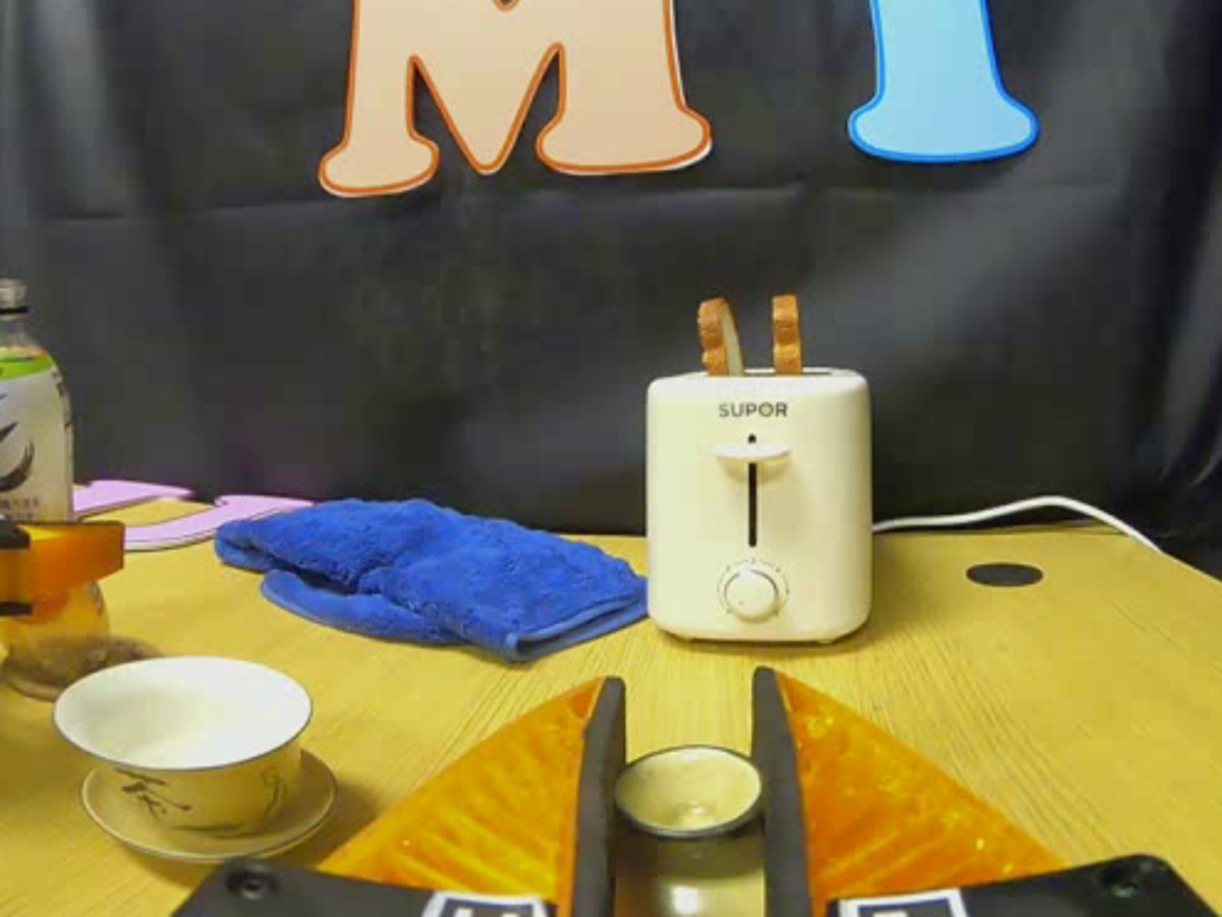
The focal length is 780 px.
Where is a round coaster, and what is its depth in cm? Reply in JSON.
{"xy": [188, 846], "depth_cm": 16.4}
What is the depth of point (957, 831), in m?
0.085
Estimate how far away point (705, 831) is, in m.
0.101
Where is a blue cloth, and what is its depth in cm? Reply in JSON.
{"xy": [417, 575], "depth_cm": 47.2}
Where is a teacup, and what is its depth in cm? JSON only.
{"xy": [188, 723], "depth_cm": 20.7}
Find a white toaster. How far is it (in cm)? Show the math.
Pixel: (757, 440)
Endpoints: (646, 505), (870, 505)
Span in pixels = 870 - 646 = 224 px
Real span ≈ 13.2 cm
Distance = focal length * real span / span in pixels = 780 * 13.2 / 224 = 46.0 cm
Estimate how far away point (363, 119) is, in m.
0.723
